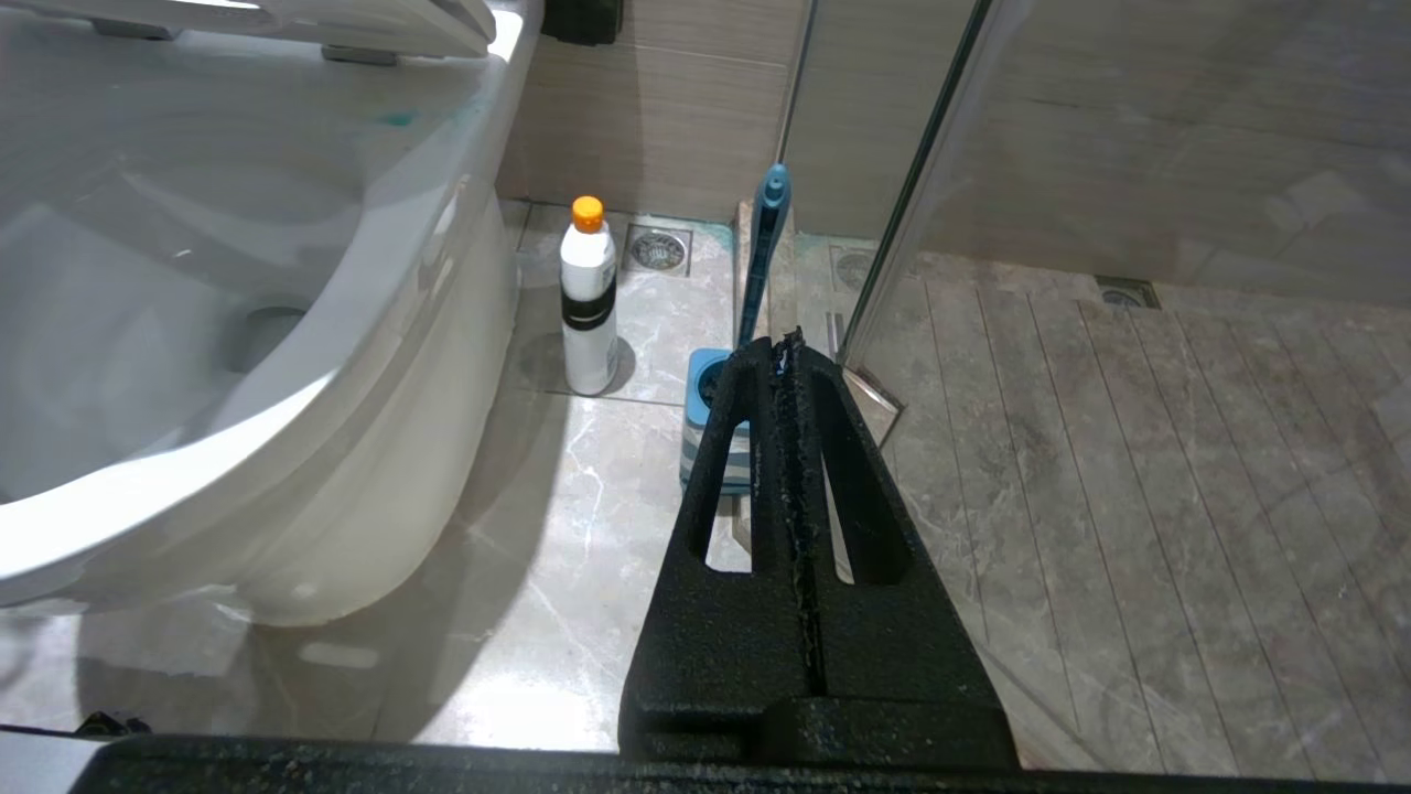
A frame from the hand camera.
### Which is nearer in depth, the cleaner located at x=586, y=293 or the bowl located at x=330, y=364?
bowl

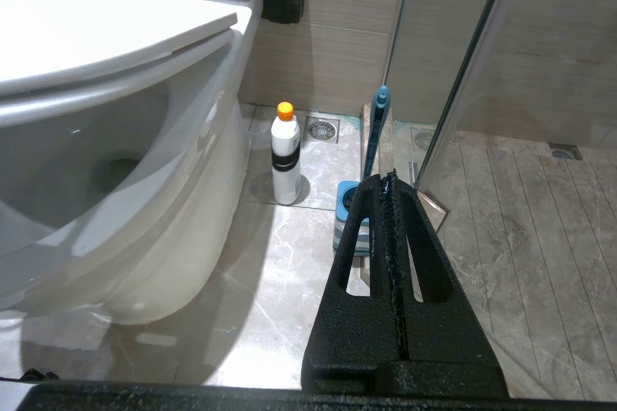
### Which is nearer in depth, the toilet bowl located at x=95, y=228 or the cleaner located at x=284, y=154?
toilet bowl

